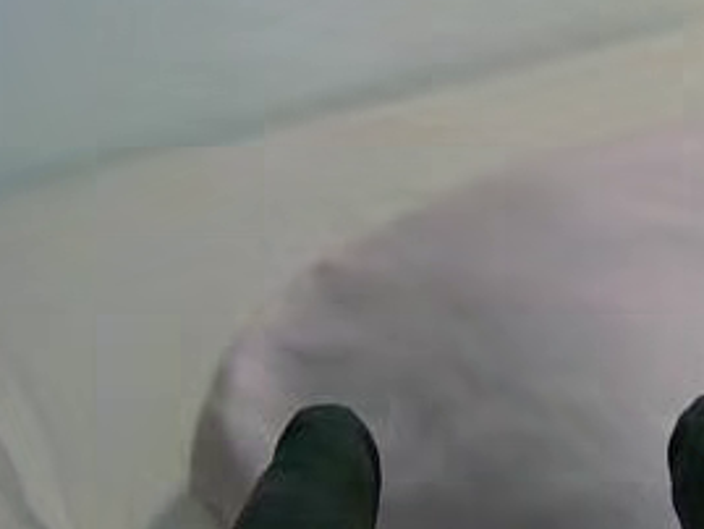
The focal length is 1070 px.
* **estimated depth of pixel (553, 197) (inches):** 13.5
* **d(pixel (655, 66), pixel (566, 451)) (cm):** 70.4
